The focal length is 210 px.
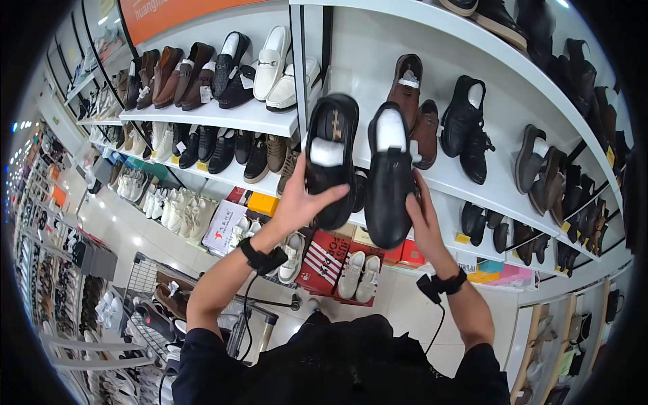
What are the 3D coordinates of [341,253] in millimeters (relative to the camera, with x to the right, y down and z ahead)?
(98, 282, 1110)

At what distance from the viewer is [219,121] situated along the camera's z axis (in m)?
0.56

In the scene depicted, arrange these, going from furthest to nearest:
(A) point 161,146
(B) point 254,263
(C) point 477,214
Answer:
(A) point 161,146 > (C) point 477,214 > (B) point 254,263

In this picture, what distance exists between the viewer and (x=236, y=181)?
934 mm

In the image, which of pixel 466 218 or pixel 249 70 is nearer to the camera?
pixel 249 70

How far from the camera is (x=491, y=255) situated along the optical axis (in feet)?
2.70

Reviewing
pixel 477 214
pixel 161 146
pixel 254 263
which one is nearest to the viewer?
pixel 254 263

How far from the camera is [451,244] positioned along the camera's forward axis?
2.973ft

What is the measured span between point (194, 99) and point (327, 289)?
105.1cm

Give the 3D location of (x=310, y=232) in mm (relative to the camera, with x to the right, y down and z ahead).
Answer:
(-71, 173, 1150)

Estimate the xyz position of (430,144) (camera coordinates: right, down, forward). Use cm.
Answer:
(29.2, -15.6, 49.8)

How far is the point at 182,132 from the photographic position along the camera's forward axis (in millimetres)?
904

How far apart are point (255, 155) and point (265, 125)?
1.252 ft

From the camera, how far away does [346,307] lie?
4.554ft

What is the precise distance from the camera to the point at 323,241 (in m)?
1.15

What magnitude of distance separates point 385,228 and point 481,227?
0.87 meters

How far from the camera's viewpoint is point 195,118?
0.59m

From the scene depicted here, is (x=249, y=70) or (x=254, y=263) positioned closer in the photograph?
(x=254, y=263)

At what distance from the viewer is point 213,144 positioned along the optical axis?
905 millimetres

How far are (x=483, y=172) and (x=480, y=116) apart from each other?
168 mm

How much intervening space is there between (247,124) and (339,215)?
0.39 metres

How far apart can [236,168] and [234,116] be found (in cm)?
40.9
